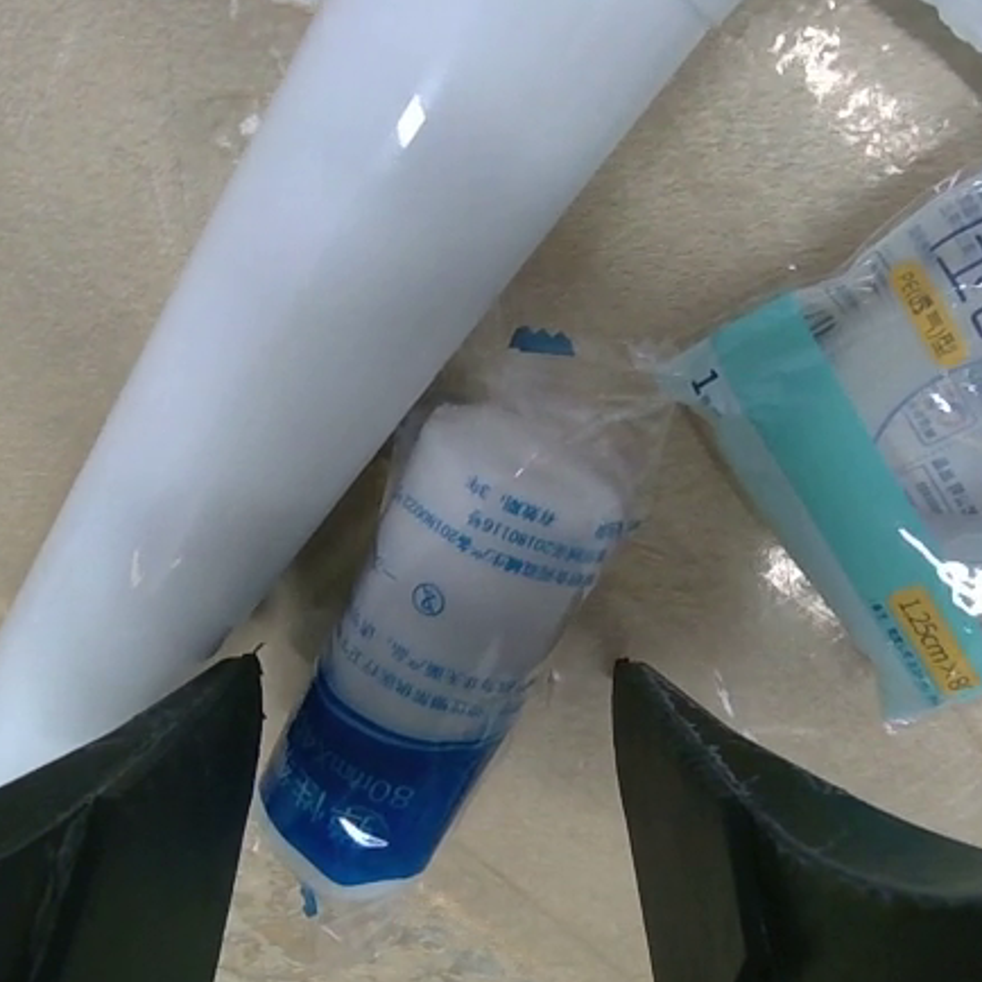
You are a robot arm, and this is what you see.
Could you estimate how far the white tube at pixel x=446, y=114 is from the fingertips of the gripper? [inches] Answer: 3.5 in.
